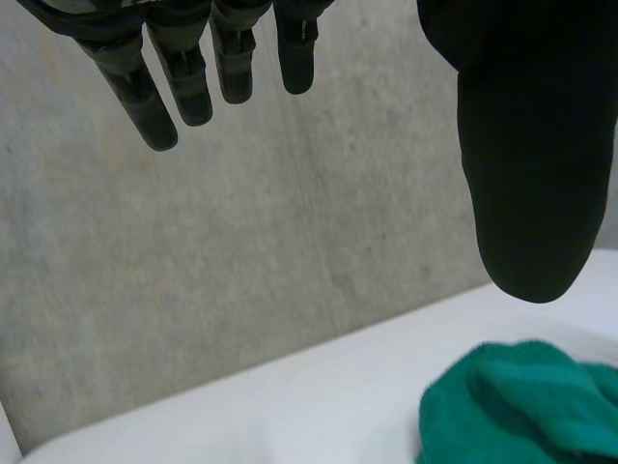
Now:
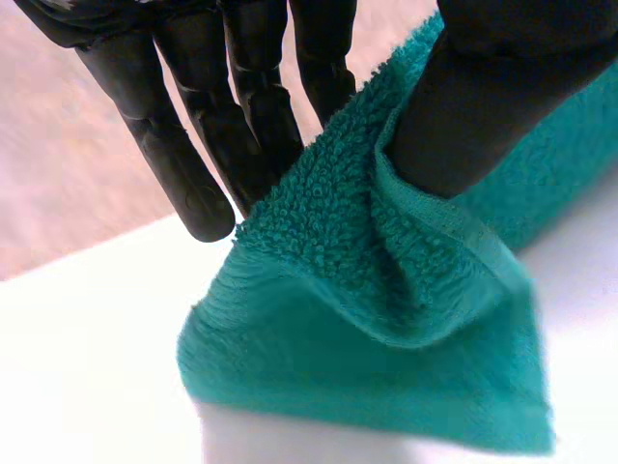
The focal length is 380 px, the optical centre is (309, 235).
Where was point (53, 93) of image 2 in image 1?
[147, 267]
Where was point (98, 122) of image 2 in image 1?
[178, 291]
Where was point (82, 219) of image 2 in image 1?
[148, 375]
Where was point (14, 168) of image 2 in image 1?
[101, 328]
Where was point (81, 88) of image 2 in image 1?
[170, 263]
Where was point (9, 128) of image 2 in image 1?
[105, 294]
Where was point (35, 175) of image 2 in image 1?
[117, 334]
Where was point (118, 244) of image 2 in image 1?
[178, 403]
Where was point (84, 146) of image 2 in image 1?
[163, 311]
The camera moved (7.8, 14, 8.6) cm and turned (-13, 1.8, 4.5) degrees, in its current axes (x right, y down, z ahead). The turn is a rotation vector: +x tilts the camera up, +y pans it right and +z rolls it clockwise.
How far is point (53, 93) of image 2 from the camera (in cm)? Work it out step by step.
Match in image 1: (147, 267)
Lens distortion: small
Without the rotation = (147, 267) rotated by (13, -1.8, -4.5) degrees = (132, 194)
Parallax in y = 194 − 93 = 101 px
Pixels from centre = 194 − 235 = -41 px
Depth = (focal length × move down − pixels from centre × move ahead) / parallax = (380 × 14 − (-41) × 8.6) / 101 = (5320 − (-352.6)) / 101 = 5672.6 / 101 = 56.2 cm
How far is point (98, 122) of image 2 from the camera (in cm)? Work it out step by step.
Match in image 1: (178, 291)
Lens distortion: small
Without the rotation = (178, 291) rotated by (13, -1.8, -4.5) degrees = (167, 215)
Parallax in y = 215 − 122 = 93 px
Pixels from centre = 215 − 235 = -20 px
Depth = (focal length × move down − pixels from centre × move ahead) / parallax = (380 × 14 − (-20) × 8.6) / 93 = (5320 − (-172)) / 93 = 5492 / 93 = 59.1 cm
